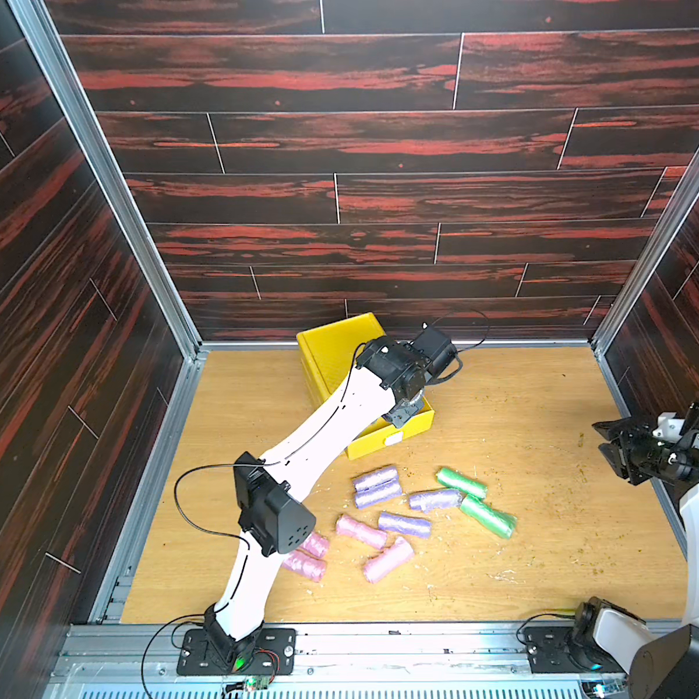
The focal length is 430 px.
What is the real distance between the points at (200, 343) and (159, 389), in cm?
22.0
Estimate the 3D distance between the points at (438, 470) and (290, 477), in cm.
53.8
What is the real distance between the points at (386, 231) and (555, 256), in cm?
41.4
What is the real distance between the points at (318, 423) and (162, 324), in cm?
83.4
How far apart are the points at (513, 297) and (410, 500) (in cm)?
60.3
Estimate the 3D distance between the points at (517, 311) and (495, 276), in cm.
14.8
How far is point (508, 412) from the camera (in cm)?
109.2
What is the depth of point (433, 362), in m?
0.615
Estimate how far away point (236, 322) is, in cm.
120.8
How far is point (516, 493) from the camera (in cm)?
95.8
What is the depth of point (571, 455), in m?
1.006
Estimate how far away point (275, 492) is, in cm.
48.9
